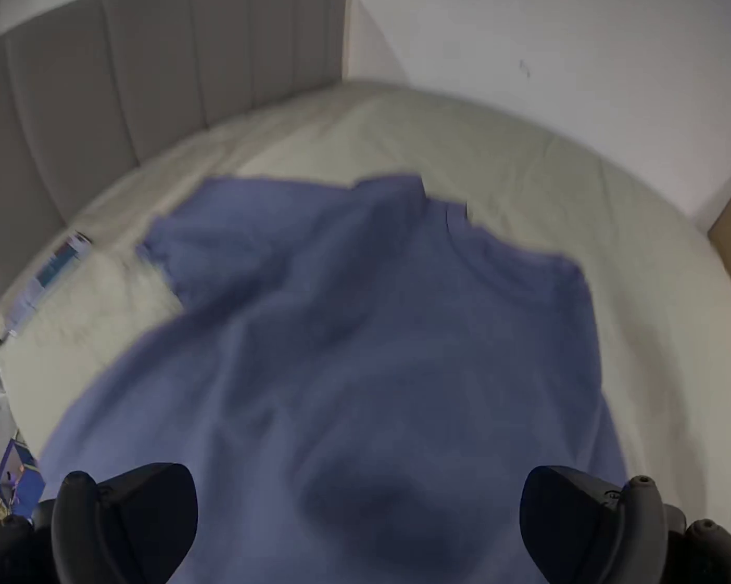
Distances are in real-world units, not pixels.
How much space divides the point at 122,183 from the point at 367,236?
41.4 centimetres

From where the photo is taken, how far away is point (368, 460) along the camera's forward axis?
137 millimetres

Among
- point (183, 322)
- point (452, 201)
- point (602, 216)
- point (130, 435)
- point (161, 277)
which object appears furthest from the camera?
point (602, 216)

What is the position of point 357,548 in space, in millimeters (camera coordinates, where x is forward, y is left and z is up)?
(106, 3, -123)

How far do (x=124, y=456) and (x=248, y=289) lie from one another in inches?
5.78

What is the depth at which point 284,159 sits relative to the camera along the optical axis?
0.375m

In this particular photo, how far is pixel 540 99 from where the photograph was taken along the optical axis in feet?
2.363

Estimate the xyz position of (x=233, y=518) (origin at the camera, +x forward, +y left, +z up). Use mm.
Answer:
(110, 67, -113)

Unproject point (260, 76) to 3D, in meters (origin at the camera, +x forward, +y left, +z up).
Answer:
(0.536, 0.232, 0.499)

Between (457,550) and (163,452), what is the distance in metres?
0.173

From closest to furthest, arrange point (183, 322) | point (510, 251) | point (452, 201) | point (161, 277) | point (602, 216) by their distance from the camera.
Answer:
point (183, 322) → point (161, 277) → point (510, 251) → point (452, 201) → point (602, 216)

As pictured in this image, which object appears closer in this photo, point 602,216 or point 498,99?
point 602,216

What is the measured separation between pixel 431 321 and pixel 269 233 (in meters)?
0.157

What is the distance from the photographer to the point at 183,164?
1.232 ft

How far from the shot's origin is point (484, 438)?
0.153m

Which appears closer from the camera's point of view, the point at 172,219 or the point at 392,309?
the point at 392,309

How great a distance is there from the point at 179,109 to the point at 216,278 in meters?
0.430

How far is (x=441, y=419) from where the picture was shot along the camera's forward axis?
0.521 feet

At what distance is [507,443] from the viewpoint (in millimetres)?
151

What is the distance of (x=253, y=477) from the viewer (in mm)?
126

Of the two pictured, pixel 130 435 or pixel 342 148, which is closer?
pixel 130 435

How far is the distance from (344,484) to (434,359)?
97 mm

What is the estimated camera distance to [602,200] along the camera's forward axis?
1.406 ft
